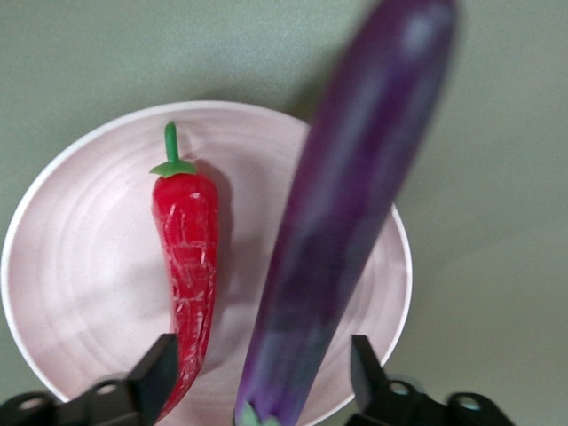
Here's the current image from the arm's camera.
* **the eggplant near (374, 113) offset left or right of the gripper:** Right: 0.047 m
* **the pink plate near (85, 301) L/R of the gripper:** Left
* **the chili pepper near (184, 195) fingertip range:** 0.081 m
* **the pink plate approach depth from the gripper tips:** 0.017 m
* **Wrist camera up/down from the gripper axis toward the eggplant:** Up
* **Cam view up-or-down from the tool axis for the pink plate:** Up
